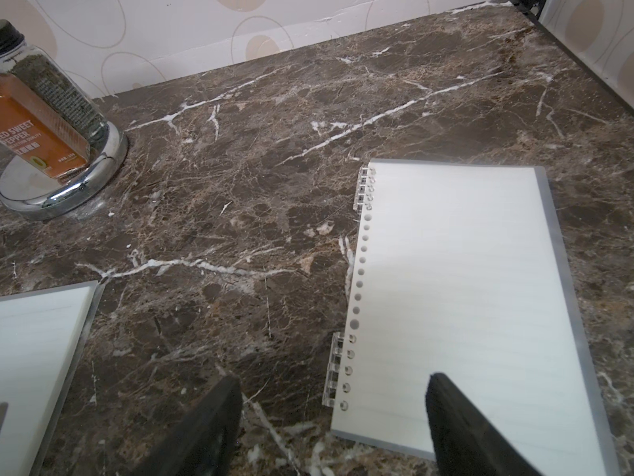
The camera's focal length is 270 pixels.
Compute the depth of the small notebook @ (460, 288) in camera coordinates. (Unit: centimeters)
18.9
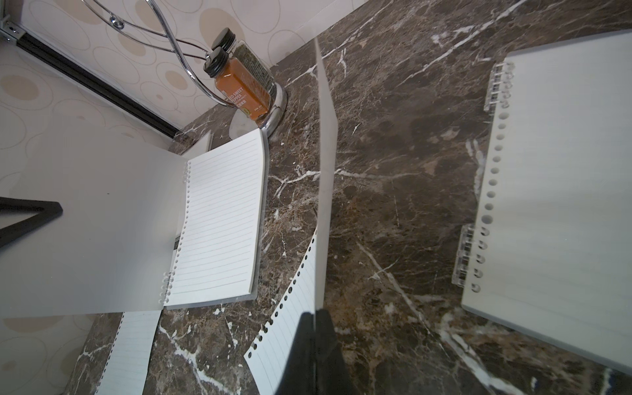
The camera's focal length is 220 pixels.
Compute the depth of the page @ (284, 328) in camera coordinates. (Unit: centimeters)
23.4
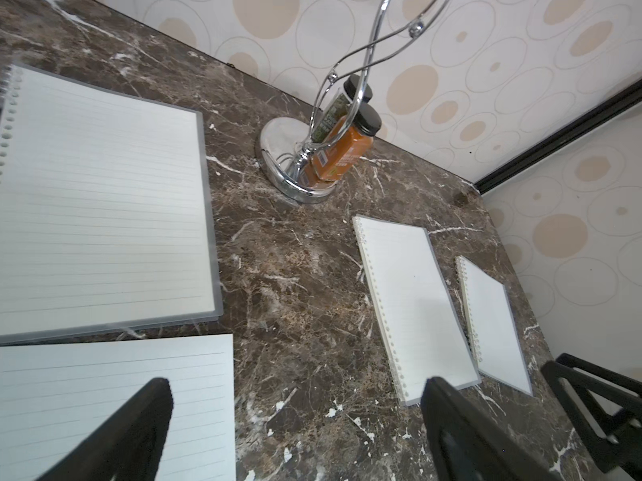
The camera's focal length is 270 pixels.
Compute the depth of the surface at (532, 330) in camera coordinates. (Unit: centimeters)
64.1
